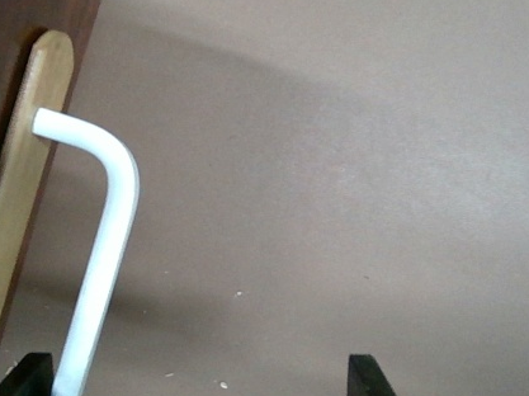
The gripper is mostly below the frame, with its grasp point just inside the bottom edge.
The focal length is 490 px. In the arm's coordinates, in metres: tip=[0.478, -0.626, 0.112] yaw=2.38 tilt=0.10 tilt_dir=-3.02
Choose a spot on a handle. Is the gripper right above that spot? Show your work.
Handle: pixel (105, 253)
Going straight down, the gripper lands at: (203, 300)
Offset right in the picture ≈ -0.024 m
Offset up in the picture ≈ 0.049 m
Picture right, in the arm's axes = (cos(yaw), sin(yaw)) = (cos(2.38), sin(2.38)) = (-0.724, 0.690)
Picture up, in the arm's axes = (-sin(yaw), cos(yaw)) = (-0.690, -0.724)
Move = offset right × picture right + offset up × picture up = -0.024 × (-0.724, 0.690) + 0.049 × (-0.690, -0.724) = (-0.016, -0.052) m
Goal = tip + move = (0.478, -0.626) + (-0.016, -0.052) = (0.462, -0.678) m
Length of the move = √((-0.016)² + (-0.052)²) = 0.054 m
Lined up (within 0.02 m)? 0.054 ≥ 0.02, so no
